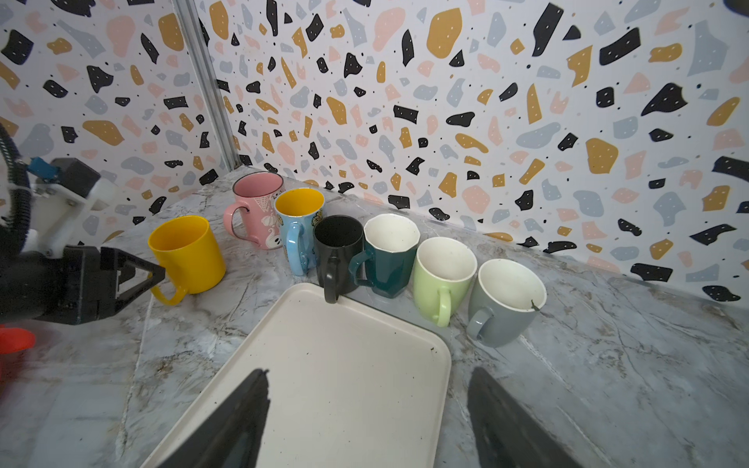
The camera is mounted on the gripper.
Compared with the jaws, is the yellow mug on the left or the right? Tell me briefly.
=> Going by the photo, left.
Along the approach direction, how far must the gripper still advance to reach the yellow mug? Roughly is fine. Tell me briefly.
=> Something like 266 millimeters.
